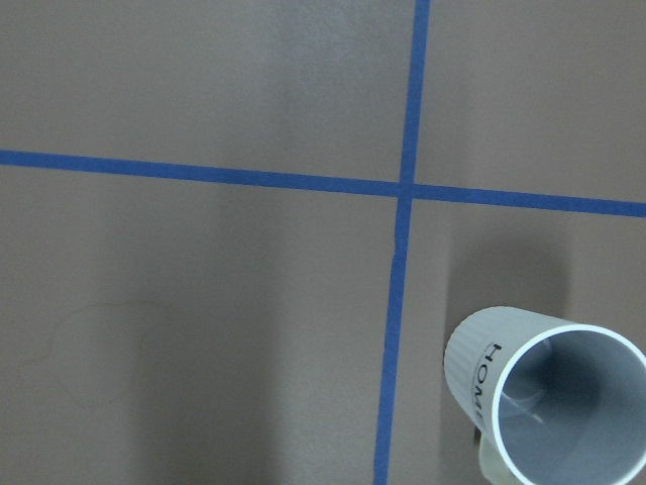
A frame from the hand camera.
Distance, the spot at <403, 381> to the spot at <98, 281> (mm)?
215 millimetres.
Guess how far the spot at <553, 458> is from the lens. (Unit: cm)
25.6 centimetres.
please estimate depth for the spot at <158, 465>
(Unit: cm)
31.0 centimetres.
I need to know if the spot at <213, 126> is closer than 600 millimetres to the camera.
Yep.
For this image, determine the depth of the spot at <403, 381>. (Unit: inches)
12.3 inches.
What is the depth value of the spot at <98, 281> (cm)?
31.2 centimetres.
